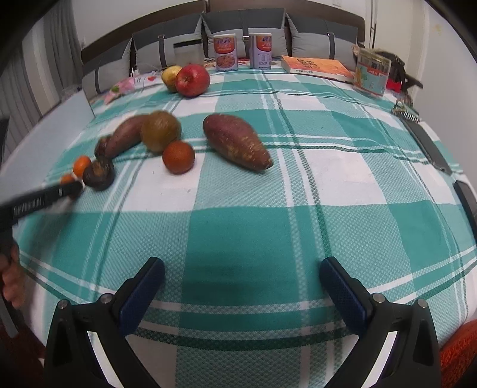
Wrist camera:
Which one would be too big for the other's tight-fitting case, the red apple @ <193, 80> or the small orange @ <179, 155>? -> the red apple
For a product photo, which of the small orange @ <179, 155> or the red apple would fit in the smaller light tent? -> the small orange
Which would a tape measure from the camera show a bigger reading for, the red apple or the sweet potato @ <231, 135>? -> the red apple
